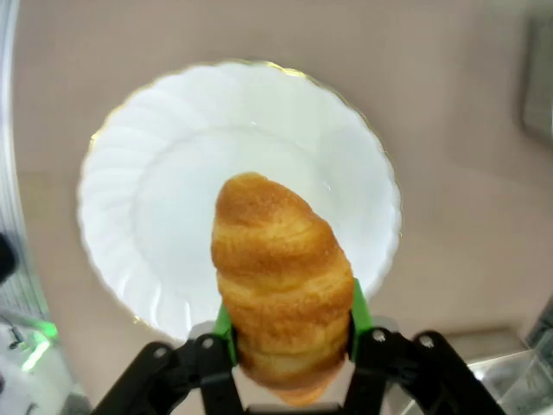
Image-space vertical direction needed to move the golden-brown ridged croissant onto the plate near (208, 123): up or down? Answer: up
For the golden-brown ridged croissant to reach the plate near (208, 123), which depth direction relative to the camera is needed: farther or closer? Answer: farther
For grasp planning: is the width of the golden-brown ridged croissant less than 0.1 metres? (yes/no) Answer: yes
